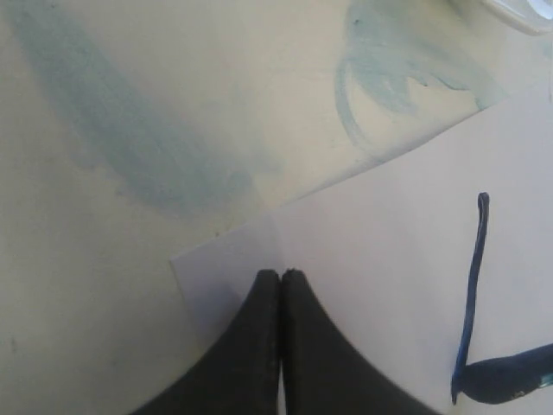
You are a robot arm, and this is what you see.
At what distance from the camera does the spot at pixel 352,26 appear, in meters? 0.163m
The thick blue mass at 510,380 closer than the spot at pixel 188,314? Reply YES or NO. NO
The spot at pixel 306,97 vs the spot at pixel 95,173: is the first one nearer the camera? Reply YES or NO. NO
what is distance of the spot at pixel 445,377 to the camera
[meters] 0.164m
How far from the camera would you say the spot at pixel 487,333 is, in meters? 0.185m
At what distance from the camera does the spot at pixel 464,399 appear, in meters? 0.169m
